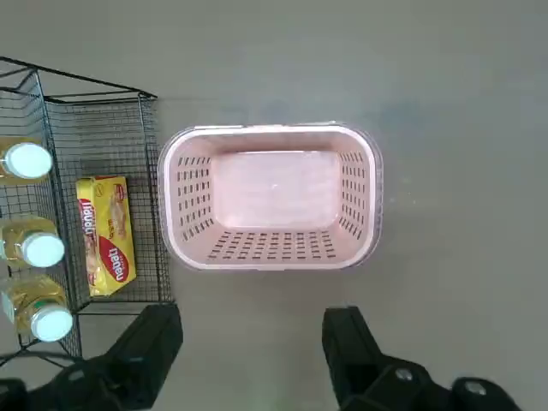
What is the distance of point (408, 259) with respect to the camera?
24.40 inches

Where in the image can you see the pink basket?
(269, 257)

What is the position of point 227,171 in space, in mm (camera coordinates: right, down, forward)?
(-90, -69, 609)

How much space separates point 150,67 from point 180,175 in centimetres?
25.1

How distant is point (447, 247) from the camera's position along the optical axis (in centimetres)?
61.2

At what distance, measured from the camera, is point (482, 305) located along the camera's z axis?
625mm

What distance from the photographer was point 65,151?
625 mm

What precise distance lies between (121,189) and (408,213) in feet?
1.731

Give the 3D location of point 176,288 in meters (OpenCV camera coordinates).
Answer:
(-0.198, 0.157, 0.654)

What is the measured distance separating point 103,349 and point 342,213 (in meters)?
0.562

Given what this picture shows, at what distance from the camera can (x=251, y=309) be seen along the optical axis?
0.652 meters

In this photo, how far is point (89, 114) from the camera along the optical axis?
613 millimetres

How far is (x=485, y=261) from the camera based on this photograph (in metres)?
0.612

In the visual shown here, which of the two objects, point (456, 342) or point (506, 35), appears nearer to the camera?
point (506, 35)

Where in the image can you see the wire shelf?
(86, 128)

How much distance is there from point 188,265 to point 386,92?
43.8 cm

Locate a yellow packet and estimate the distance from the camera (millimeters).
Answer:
(104, 240), 564 millimeters

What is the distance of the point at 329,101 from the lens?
58.4 cm

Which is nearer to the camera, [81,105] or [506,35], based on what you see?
[506,35]
